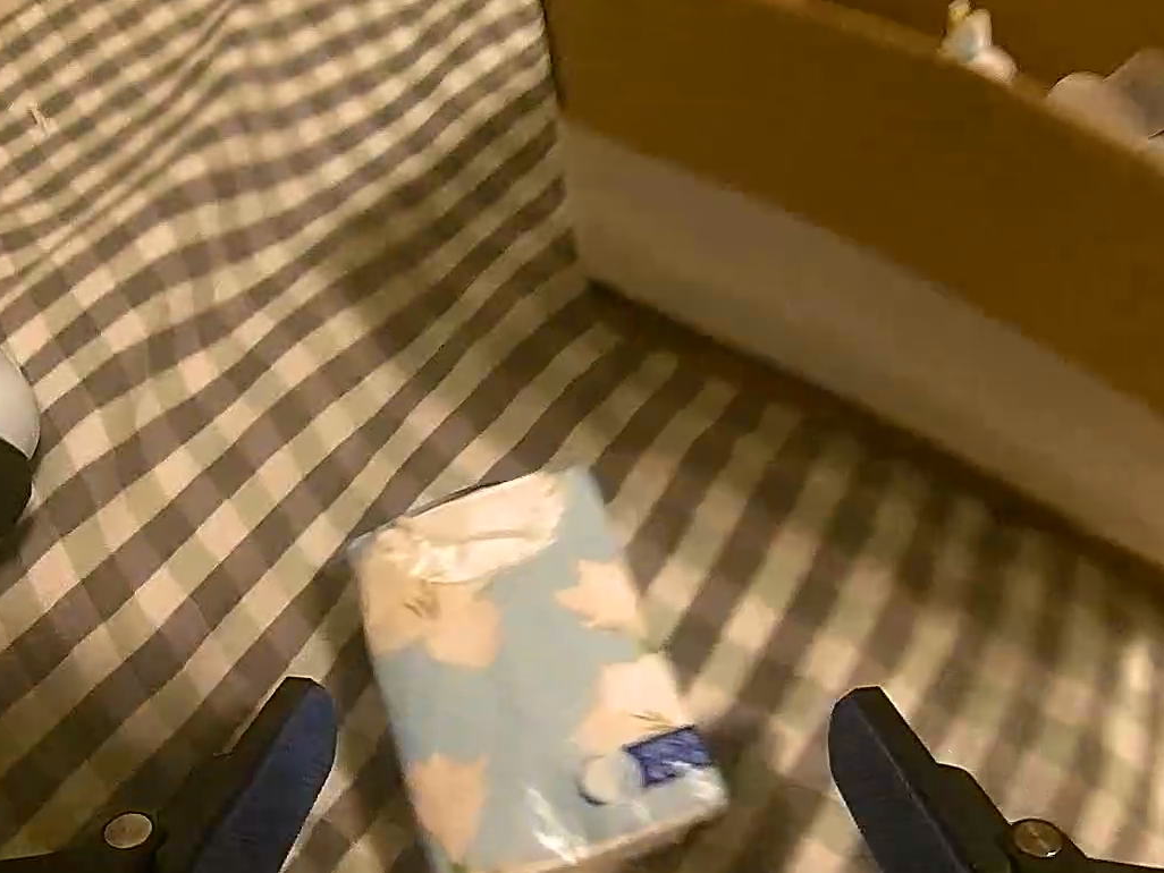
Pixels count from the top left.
Query: Does the light blue tissue pack stretch wider than 7 cm?
Result: No
Query: How far from the camera would you say the light blue tissue pack is?
Result: 11.1 cm
Query: Could you estimate how far the cardboard box is from the camera?
Result: 10.6 cm
